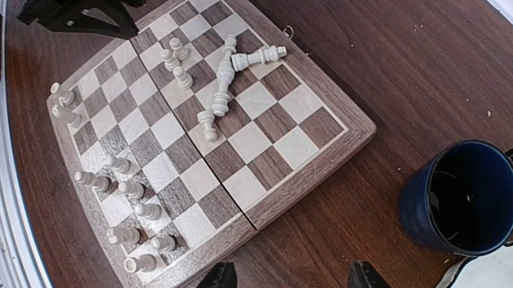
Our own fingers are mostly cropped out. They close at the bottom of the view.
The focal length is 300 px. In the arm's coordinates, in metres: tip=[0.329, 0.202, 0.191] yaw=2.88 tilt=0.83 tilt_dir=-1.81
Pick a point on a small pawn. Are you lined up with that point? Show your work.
Small pawn: pixel (98, 183)
Where the gripper would land if it went straight down: (299, 256)
Error right in the picture ~ -0.194 m
Error up in the picture ~ 0.058 m
Picture right, in the arm's axes = (cos(yaw), sin(yaw)) = (cos(2.88), sin(2.88)) = (-0.966, 0.259)
Picture up, in the arm's axes = (-sin(yaw), cos(yaw)) = (-0.259, -0.966)
Move = error right * picture right + error up * picture up = -0.194 * (-0.966, 0.259) + 0.058 * (-0.259, -0.966) = (0.172, -0.106) m
Goal = tip + move = (0.329, 0.202) + (0.172, -0.106) = (0.501, 0.096) m
Distance to move = sqrt(0.172**2 + (-0.106)**2) = 0.202 m
Lined up (within 0.02 m)? 0.202 >= 0.02, so no
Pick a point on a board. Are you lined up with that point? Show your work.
Board: pixel (292, 127)
Where the gripper would land if it went straight down: (299, 256)
Error right in the picture ~ -0.003 m
Error up in the picture ~ 0.116 m
Picture right, in the arm's axes = (cos(yaw), sin(yaw)) = (cos(2.88), sin(2.88)) = (-0.966, 0.259)
Picture up, in the arm's axes = (-sin(yaw), cos(yaw)) = (-0.259, -0.966)
Move = error right * picture right + error up * picture up = -0.003 * (-0.966, 0.259) + 0.116 * (-0.259, -0.966) = (-0.027, -0.113) m
Goal = tip + move = (0.329, 0.202) + (-0.027, -0.113) = (0.302, 0.089) m
Distance to move = sqrt((-0.027)**2 + (-0.113)**2) = 0.116 m
Lined up (within 0.02 m)? 0.116 >= 0.02, so no
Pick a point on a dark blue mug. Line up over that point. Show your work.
Dark blue mug: pixel (459, 203)
Where the gripper would land if it went straight down: (299, 256)
Error right in the picture ~ 0.158 m
Error up in the picture ~ 0.036 m
Picture right, in the arm's axes = (cos(yaw), sin(yaw)) = (cos(2.88), sin(2.88)) = (-0.966, 0.259)
Picture up, in the arm's axes = (-sin(yaw), cos(yaw)) = (-0.259, -0.966)
Move = error right * picture right + error up * picture up = 0.158 * (-0.966, 0.259) + 0.036 * (-0.259, -0.966) = (-0.162, 0.006) m
Goal = tip + move = (0.329, 0.202) + (-0.162, 0.006) = (0.167, 0.208) m
Distance to move = sqrt((-0.162)**2 + 0.006**2) = 0.162 m
Already lined up (within 0.02 m)? 0.162 >= 0.02, so no
